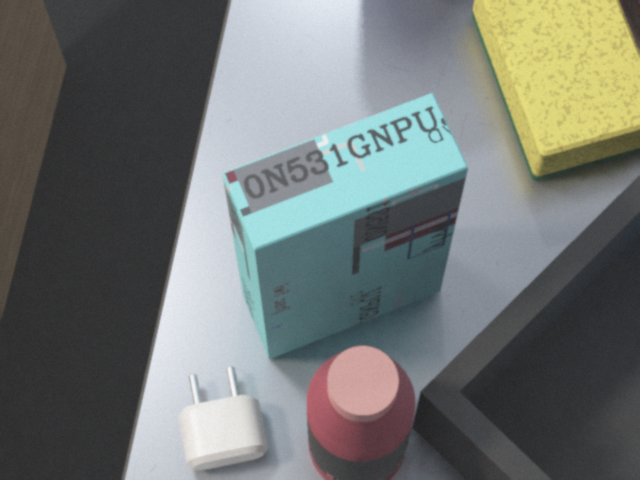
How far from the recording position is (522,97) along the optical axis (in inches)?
31.92

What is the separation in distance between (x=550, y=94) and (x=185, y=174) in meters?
0.974

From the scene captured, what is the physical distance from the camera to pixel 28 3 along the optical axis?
1.591m

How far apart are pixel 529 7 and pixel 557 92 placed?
0.164ft

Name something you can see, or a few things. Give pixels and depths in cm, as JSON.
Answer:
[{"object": "charger", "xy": [222, 428], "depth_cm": 77.0}]

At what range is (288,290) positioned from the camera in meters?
0.710

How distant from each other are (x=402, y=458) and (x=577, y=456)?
0.292 feet

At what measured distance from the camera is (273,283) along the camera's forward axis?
69.2cm

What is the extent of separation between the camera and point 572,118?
2.644 ft

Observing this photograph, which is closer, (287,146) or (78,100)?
(287,146)

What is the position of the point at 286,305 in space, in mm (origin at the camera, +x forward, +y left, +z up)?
(730, 15, -30)

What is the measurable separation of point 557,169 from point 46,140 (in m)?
1.027

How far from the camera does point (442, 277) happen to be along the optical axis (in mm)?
792

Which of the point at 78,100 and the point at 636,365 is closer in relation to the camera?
the point at 636,365

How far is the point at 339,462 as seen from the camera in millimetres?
722

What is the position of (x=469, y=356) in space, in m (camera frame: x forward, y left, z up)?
(0.727, -0.068, -0.053)

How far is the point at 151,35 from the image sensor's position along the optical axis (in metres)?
1.804

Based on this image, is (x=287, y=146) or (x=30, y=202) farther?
(x=30, y=202)
